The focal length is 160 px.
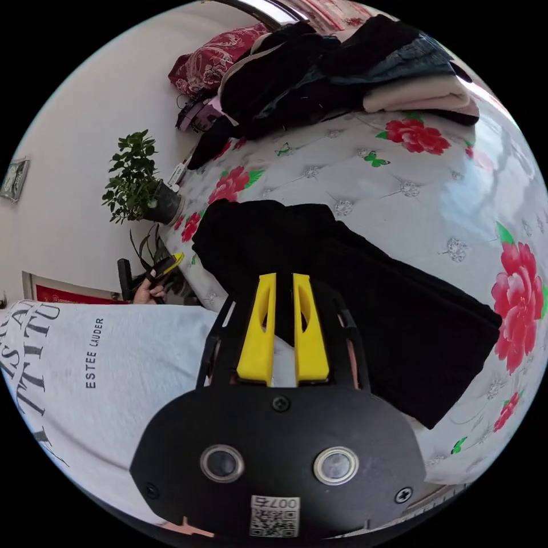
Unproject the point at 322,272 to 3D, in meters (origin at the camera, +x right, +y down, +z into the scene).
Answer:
(0.069, -0.012, 0.230)

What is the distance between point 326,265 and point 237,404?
214mm

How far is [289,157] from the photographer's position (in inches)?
13.36

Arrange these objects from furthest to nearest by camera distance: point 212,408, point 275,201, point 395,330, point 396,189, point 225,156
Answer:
point 225,156 > point 275,201 > point 396,189 > point 395,330 > point 212,408

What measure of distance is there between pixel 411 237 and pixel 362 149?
0.708 feet

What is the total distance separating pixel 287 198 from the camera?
0.316 metres

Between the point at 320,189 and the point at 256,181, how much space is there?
20.1 centimetres

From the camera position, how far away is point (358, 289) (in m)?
0.202

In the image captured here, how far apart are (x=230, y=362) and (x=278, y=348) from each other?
0.209 metres

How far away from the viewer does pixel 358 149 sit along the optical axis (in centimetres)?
24.0

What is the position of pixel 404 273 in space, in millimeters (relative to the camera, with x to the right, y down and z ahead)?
(171, -9, 171)

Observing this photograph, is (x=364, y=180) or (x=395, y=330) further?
(x=364, y=180)

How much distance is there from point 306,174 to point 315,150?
0.079 meters

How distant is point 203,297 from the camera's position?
1.336 ft

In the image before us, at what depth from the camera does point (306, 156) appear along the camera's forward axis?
31.1 centimetres

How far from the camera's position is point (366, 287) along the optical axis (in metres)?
0.196

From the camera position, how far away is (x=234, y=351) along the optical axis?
6.7 centimetres

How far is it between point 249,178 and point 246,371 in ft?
1.593

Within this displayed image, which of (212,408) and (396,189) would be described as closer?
(212,408)

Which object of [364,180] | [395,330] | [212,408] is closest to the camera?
[212,408]

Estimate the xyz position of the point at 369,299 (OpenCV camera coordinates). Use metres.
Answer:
(0.126, 0.026, 0.192)

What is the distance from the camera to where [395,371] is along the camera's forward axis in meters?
0.153

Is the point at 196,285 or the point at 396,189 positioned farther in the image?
the point at 196,285
